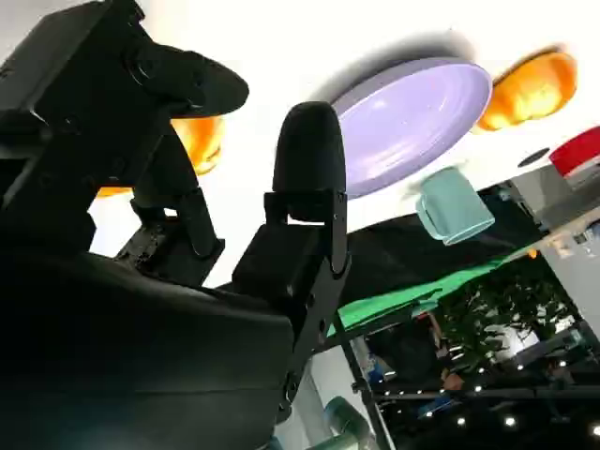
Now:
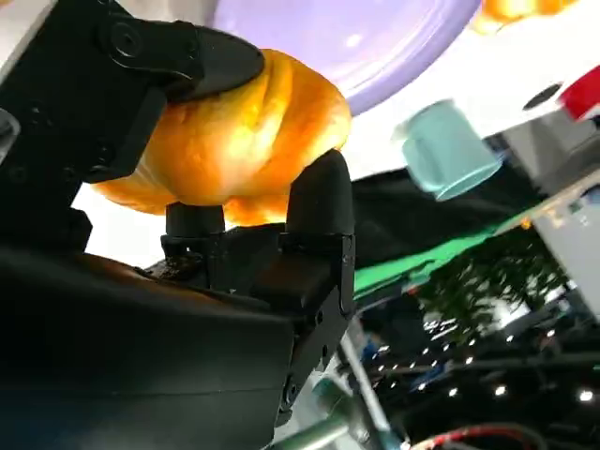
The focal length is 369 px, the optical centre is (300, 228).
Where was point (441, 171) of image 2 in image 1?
[446, 224]
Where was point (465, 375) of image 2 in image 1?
[474, 404]
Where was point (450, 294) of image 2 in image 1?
[459, 321]
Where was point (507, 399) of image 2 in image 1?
[517, 432]
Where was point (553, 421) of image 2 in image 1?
out of view
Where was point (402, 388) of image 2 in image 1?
[409, 415]
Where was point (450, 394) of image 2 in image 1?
[458, 423]
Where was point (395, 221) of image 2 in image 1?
[407, 253]
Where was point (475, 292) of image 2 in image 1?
[484, 318]
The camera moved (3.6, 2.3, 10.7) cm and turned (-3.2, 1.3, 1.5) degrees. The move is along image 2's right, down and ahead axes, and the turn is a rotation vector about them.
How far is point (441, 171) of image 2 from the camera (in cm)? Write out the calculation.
In image 1: (446, 224)
Lens distortion: small
Corrected for the turn = (446, 224) rotated by (3.2, -1.3, -1.5) degrees = (436, 200)
Disparity in y = 200 − 171 = 29 px
Pixels from centre = 200 − 228 = -28 px
Depth = (focal length × move down − pixels from centre × move ahead) / disparity = (369 × 2.3 − (-28) × 10.7) / 29 = (848.7 − (-299.6)) / 29 = 1148.3 / 29 = 39.6 cm
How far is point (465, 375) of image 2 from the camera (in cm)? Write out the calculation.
In image 1: (474, 404)
Lens distortion: small
Corrected for the turn = (474, 404) rotated by (3.2, -1.3, -1.5) degrees = (464, 373)
Disparity in y = 373 − 375 = -2 px, too small to triangulate
Depth by eye ≈ 439.0 cm
